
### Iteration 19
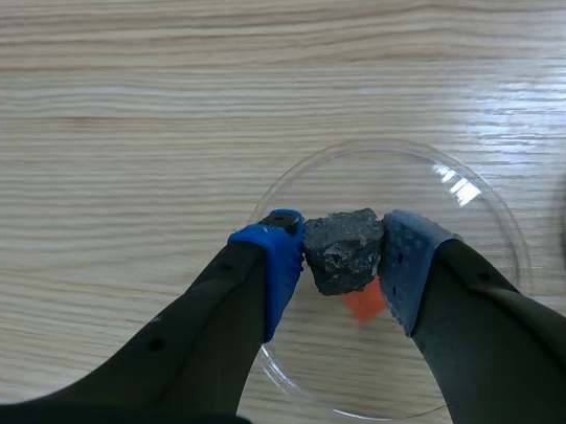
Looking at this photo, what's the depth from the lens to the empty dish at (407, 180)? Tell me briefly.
About 0.142 m.

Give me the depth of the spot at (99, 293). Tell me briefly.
It's roughly 0.160 m from the lens.

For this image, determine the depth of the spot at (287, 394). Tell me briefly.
About 0.141 m.


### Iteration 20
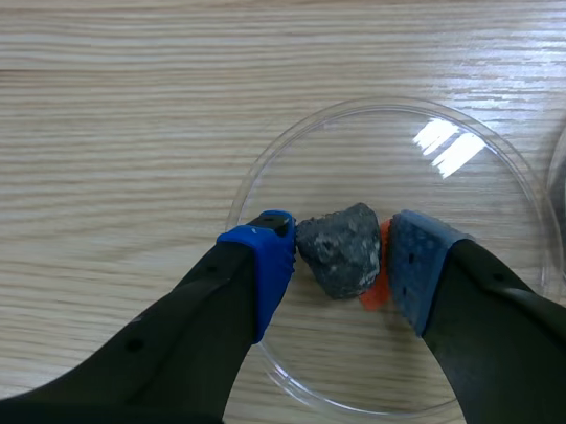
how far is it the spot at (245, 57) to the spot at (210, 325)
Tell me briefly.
~0.089 m

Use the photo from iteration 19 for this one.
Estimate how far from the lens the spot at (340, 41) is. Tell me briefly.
The spot at (340, 41) sits about 0.154 m away.

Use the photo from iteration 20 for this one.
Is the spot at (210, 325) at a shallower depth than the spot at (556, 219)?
yes

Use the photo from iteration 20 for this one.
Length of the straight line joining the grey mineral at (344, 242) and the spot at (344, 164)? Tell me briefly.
Around 0.024 m, point to point.

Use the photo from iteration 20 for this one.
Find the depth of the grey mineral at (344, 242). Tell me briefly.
About 0.124 m from the camera.

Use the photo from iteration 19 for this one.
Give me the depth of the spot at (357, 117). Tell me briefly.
The depth is 0.148 m.

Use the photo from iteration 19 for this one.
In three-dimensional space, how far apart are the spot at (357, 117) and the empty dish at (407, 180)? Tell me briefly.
I'd say 0.029 m.

